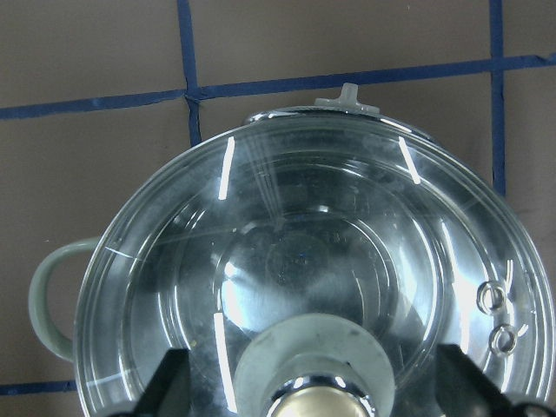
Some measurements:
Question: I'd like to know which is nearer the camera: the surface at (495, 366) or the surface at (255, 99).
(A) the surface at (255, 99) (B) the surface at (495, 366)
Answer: B

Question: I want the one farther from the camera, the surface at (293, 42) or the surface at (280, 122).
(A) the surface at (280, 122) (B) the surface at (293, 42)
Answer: B

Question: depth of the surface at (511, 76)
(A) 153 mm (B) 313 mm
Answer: B

